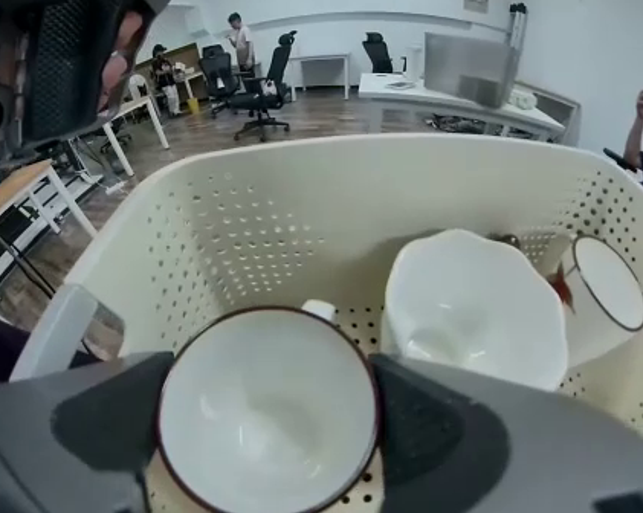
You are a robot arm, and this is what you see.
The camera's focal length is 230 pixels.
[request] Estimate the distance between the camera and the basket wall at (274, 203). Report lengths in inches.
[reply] 5.4 in
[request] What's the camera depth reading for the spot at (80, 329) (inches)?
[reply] 2.0 in
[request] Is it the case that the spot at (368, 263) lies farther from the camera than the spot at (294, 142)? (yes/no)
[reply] Yes
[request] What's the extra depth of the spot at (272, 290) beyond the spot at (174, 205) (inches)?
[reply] 2.9 in
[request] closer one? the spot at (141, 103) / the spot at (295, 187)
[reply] The spot at (295, 187)
